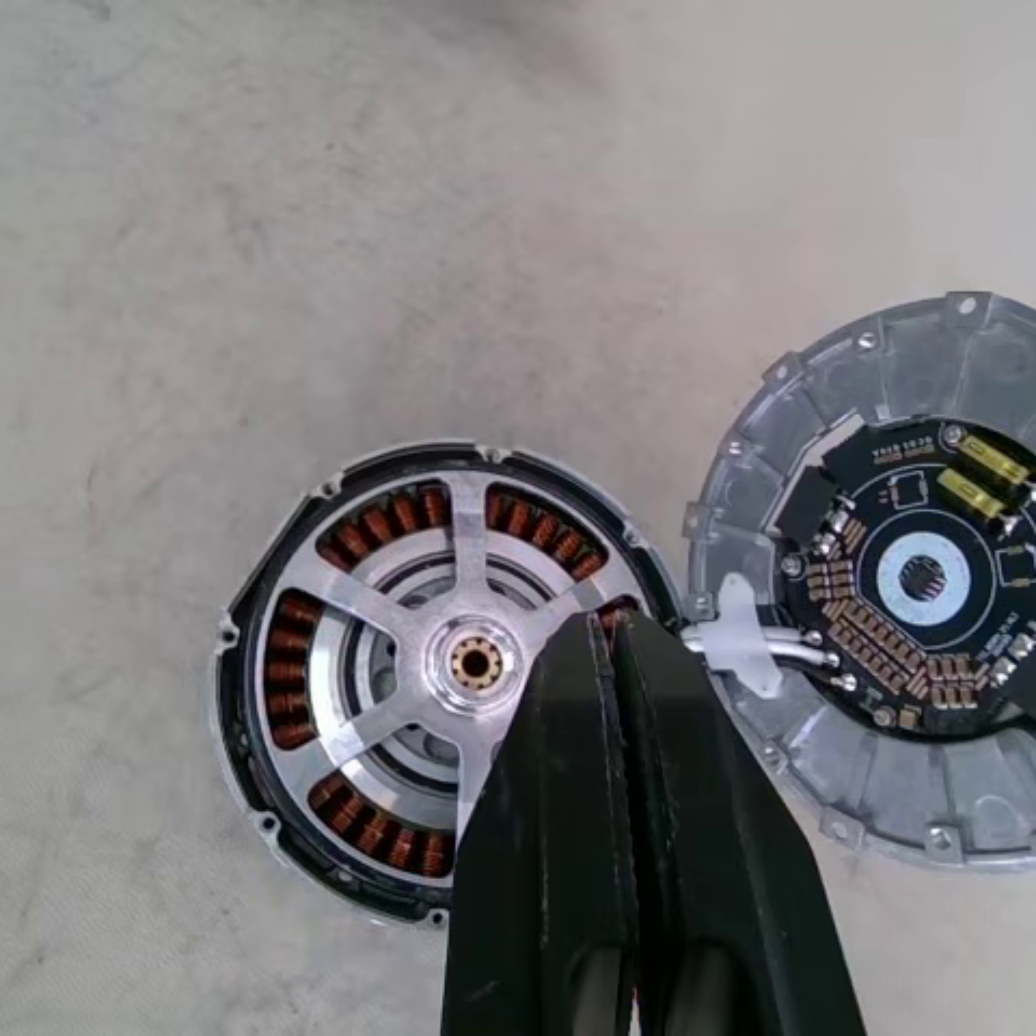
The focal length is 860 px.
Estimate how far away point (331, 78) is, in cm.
24.0
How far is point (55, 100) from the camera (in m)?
0.216
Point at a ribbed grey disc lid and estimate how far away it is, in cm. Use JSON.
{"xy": [955, 648], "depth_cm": 13.1}
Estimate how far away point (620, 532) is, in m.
0.162
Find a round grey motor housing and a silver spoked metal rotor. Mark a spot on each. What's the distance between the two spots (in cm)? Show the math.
Round grey motor housing: pixel (253, 734), depth ≈ 15.0 cm
Silver spoked metal rotor: pixel (445, 657), depth ≈ 15.1 cm
Gap in the image plane ≈ 3.6 cm
Depth gap = 15.1 - 15.0 = 0.1 cm
Total distance = √(gap in the image plane² + depth gap²) = √(3.6² + 0.1²) = 3.6 cm
